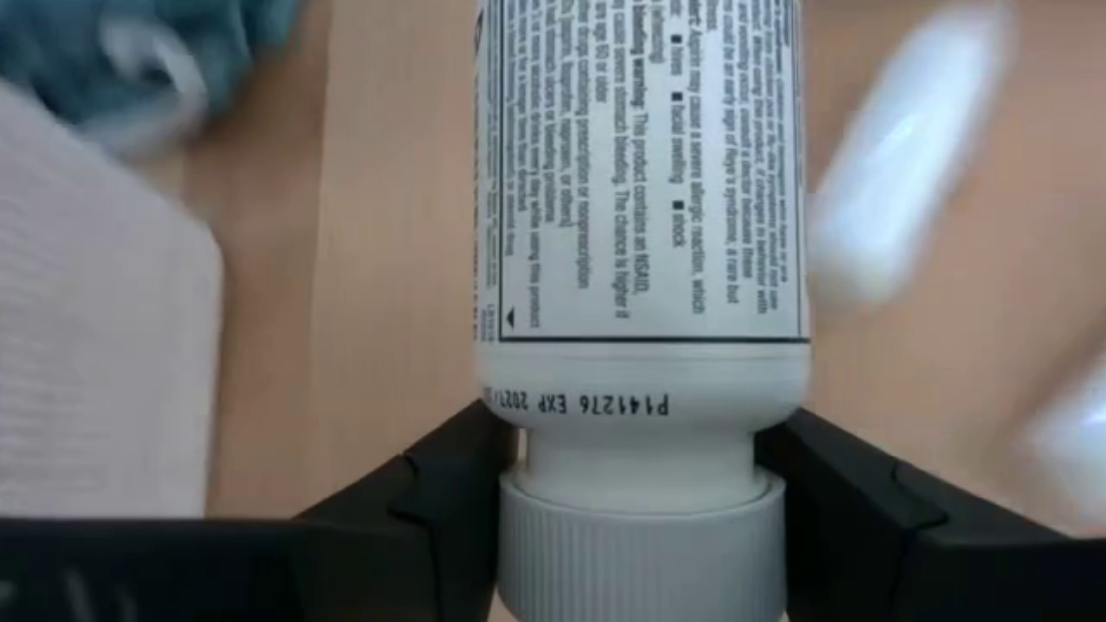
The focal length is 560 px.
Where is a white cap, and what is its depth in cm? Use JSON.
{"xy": [597, 567], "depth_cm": 6.9}
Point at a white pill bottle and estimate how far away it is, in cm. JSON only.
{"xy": [643, 317], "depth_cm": 7.0}
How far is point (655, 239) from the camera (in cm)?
7.1
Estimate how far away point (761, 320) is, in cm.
7.3
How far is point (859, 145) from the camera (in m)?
0.164
